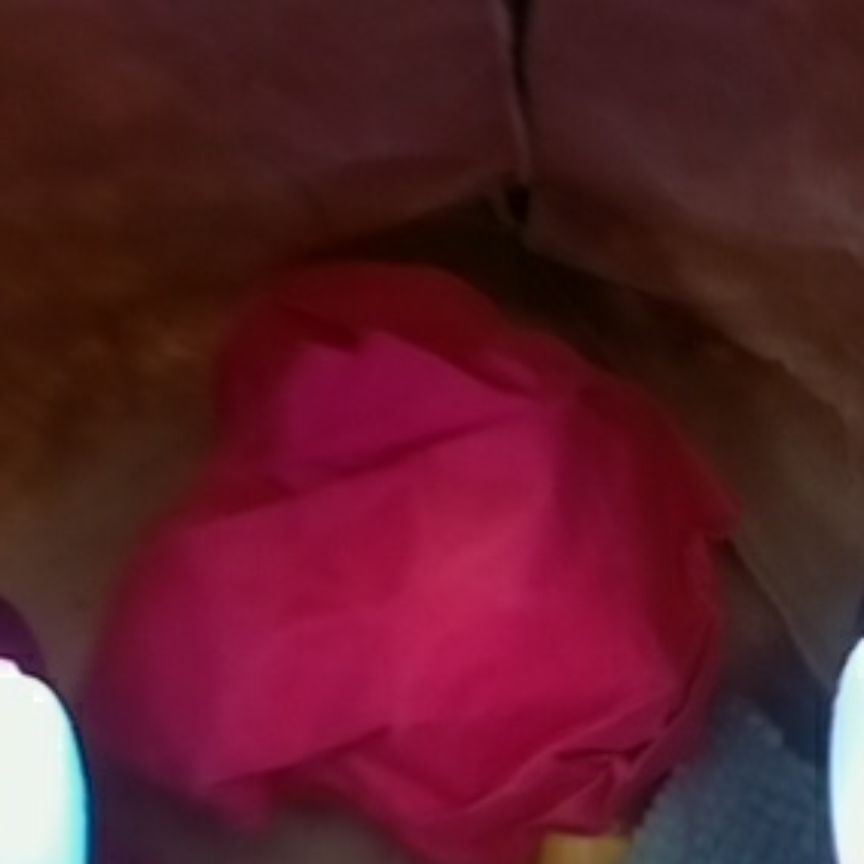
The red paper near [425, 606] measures 5 centimetres across.
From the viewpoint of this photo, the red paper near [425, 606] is 8 centimetres away.
